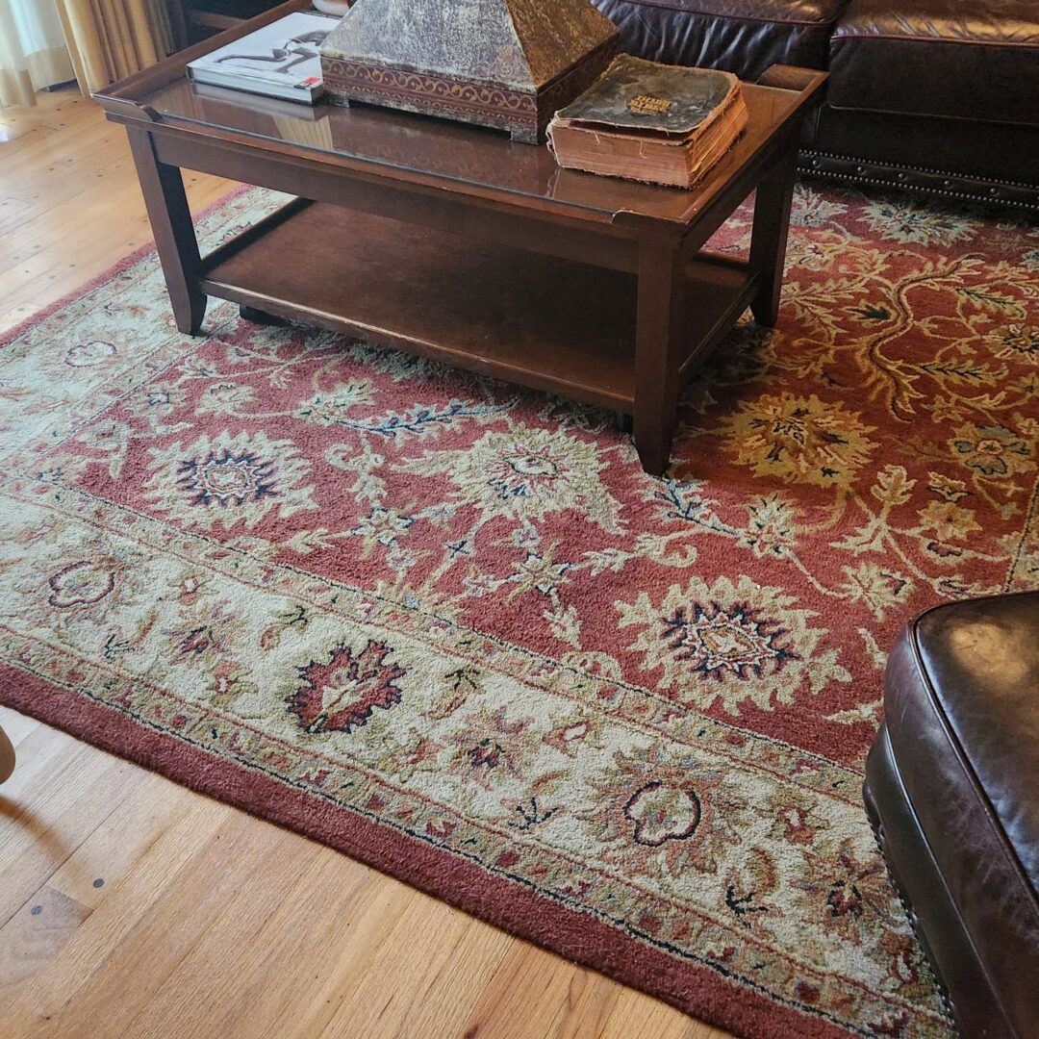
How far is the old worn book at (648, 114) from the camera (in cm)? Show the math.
Edge pixels: (556, 112), (734, 142)
Physical span ≈ 25.9 cm
Span in pixels = √((734 − 556)² + (142 − 112)²) = 181 px
Focal length ≈ 1130 px
Distance from the camera = focal length × physical span ÷ span in pixels = 1130 × 25.9 ÷ 181 = 161.7 cm
